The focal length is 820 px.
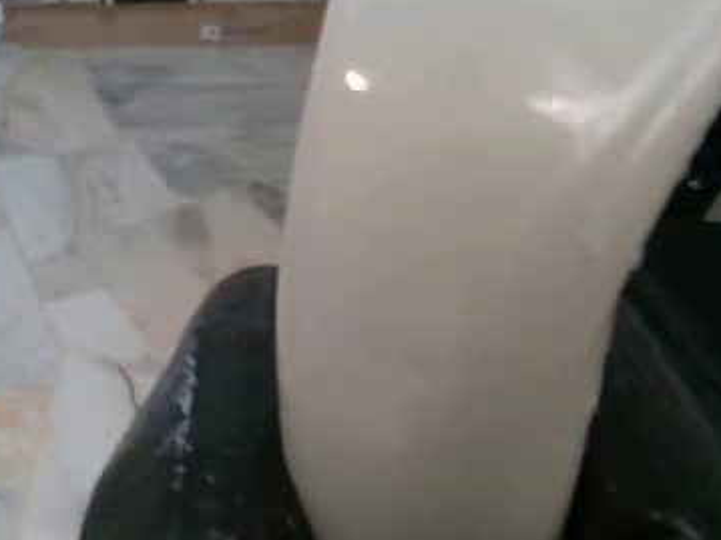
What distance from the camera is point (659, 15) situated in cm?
8.6

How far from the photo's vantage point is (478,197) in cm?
9.1

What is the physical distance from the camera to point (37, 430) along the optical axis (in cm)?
102.4

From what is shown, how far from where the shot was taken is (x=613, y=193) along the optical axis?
91mm

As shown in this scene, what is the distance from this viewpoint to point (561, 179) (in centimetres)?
8.9
